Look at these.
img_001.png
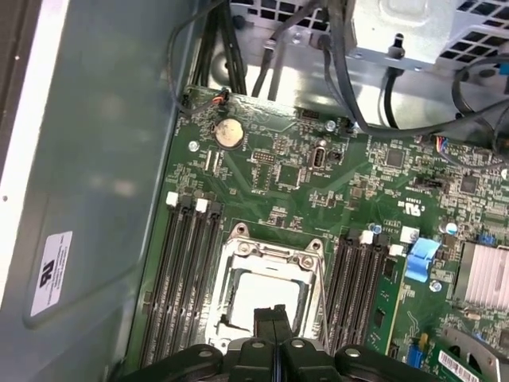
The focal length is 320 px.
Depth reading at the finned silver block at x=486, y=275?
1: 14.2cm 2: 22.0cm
2

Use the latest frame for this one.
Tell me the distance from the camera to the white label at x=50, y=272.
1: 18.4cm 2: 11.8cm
2

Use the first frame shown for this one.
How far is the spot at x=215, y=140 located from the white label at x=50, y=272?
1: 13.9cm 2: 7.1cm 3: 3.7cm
1

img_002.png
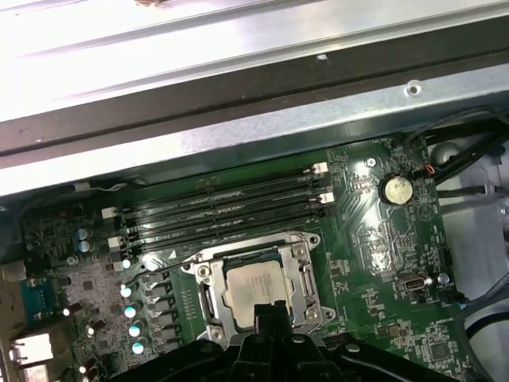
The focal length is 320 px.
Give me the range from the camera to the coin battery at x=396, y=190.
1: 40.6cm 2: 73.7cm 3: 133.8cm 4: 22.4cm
4

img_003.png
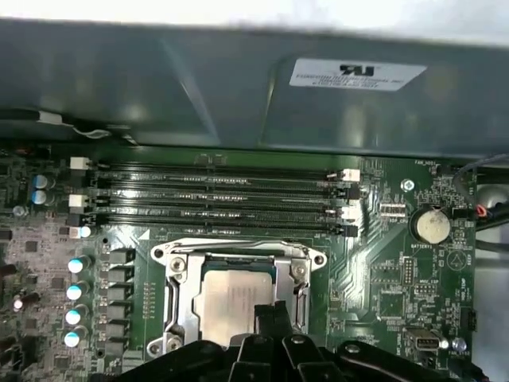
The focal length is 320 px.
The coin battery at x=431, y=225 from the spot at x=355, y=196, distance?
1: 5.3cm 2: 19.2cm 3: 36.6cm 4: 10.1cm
1

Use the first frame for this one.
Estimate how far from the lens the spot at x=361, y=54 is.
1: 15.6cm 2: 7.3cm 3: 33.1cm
1

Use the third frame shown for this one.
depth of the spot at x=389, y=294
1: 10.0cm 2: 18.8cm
2

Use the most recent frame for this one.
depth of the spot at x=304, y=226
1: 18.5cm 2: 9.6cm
1

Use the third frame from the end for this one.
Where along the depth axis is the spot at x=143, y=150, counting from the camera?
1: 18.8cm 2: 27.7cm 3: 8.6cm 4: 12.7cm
1

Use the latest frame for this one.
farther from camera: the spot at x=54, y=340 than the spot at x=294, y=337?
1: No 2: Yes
2

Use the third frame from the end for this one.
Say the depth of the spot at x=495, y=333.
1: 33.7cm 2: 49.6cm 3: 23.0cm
3

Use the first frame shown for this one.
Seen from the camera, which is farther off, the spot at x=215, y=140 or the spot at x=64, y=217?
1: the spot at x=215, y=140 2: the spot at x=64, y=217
1

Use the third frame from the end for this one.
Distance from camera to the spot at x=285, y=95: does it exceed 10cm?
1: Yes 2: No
1

